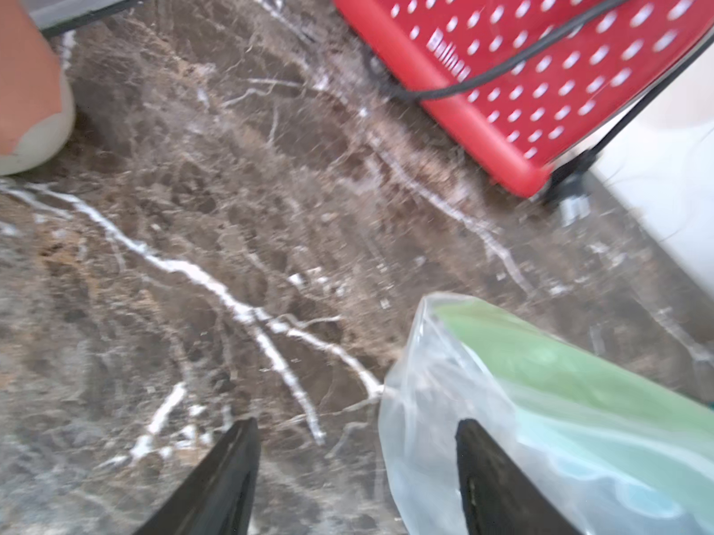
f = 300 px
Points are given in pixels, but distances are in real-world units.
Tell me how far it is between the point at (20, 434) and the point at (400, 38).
0.357 meters
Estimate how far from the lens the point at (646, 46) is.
0.192 meters
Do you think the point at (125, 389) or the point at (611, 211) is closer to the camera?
The point at (125, 389)
